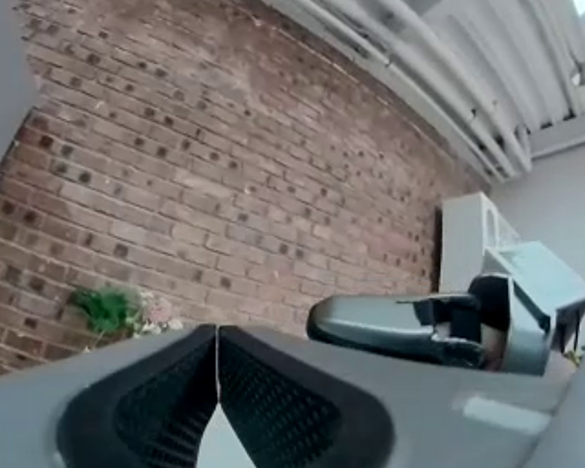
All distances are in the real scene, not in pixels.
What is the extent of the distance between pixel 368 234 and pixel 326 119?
1.929 ft

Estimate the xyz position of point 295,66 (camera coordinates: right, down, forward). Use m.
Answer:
(0.046, -0.801, 1.211)

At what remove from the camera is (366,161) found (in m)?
1.434

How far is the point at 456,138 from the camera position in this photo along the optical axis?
2.082 m

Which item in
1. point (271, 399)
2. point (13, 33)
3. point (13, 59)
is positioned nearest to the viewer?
point (271, 399)

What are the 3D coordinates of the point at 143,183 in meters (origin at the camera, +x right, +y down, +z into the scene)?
(-0.457, -0.151, 0.762)

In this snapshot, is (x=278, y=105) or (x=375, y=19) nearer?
(x=278, y=105)

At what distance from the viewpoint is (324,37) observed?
1.367 meters

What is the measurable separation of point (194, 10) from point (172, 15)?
0.396ft

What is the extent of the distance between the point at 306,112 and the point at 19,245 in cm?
122.8

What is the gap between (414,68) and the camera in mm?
1486

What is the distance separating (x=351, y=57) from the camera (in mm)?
1493

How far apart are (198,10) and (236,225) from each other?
962 millimetres

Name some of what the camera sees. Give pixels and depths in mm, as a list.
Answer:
- red brick wall [181,152]: 845 mm

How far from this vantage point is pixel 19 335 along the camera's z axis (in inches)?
20.29

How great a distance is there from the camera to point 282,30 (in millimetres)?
1201

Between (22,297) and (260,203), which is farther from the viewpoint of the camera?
(260,203)

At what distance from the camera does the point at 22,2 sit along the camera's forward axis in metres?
0.468
